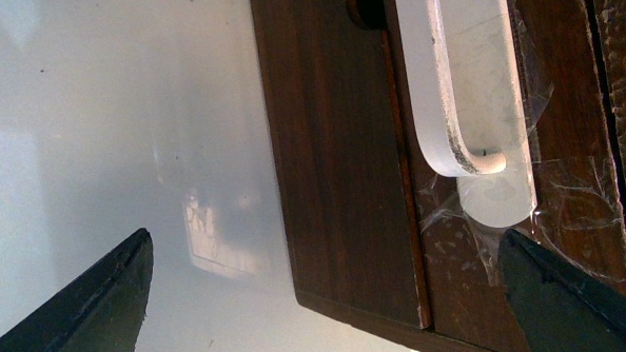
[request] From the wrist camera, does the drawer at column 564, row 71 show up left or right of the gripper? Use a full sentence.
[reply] With the gripper as reference, the drawer at column 564, row 71 sits to the right.
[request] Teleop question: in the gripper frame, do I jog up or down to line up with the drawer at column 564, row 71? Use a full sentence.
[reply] In the end effector's frame, pointing straight at the drawer at column 564, row 71 requires the gripper to move up.
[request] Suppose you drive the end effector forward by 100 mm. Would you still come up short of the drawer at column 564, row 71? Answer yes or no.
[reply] no
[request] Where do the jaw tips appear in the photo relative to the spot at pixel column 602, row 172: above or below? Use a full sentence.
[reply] The jaw tips appear below the spot at pixel column 602, row 172 in the photo.
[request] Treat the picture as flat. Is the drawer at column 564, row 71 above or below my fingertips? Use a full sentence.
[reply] In the picture, the drawer at column 564, row 71 is above the fingertips.
